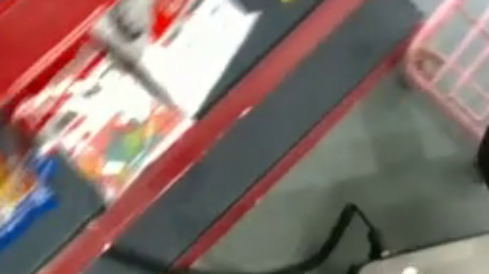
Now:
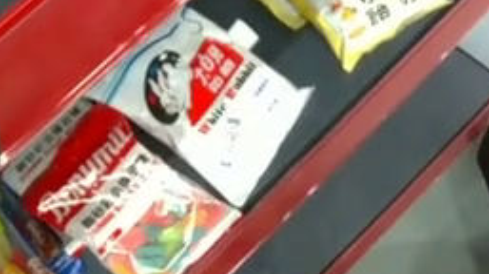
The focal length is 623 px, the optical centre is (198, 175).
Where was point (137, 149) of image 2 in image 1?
[106, 61]
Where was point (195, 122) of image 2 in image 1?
[156, 39]
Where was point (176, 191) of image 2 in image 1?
[137, 100]
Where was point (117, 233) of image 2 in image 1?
[86, 135]
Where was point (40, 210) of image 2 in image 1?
[20, 113]
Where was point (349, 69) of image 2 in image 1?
out of view
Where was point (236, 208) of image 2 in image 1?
[190, 116]
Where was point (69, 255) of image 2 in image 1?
[43, 154]
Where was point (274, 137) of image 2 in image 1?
[224, 56]
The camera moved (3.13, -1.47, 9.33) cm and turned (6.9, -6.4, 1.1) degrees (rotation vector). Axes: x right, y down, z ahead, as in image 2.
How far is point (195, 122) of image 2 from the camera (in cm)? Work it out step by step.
Match in image 1: (156, 39)
Lens distortion: small
Without the rotation = (156, 39) rotated by (-6.9, 6.4, -1.1) degrees = (224, 116)
Parallax in x = 224 - 195 = 29 px
Pixels from centre = 224 - 198 = 26 px
Depth = (focal length * move right - pixels from centre * move ahead) / parallax = (623 * 3.13 - 26 * 9.33) / 29 = (1949.99 - 242.58) / 29 = 1707.41 / 29 = 58.9 cm
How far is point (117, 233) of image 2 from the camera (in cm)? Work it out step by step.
Match in image 1: (86, 135)
Lens distortion: small
Without the rotation = (86, 135) rotated by (-6.9, 6.4, -1.1) degrees = (157, 212)
Parallax in x = 157 - 117 = 40 px
Pixels from centre = 157 - 198 = -41 px
Depth = (focal length * move right - pixels from centre * move ahead) / parallax = (623 * 3.13 - (-41) * 9.33) / 40 = (1949.99 - (-382.53)) / 40 = 2332.52 / 40 = 58.3 cm
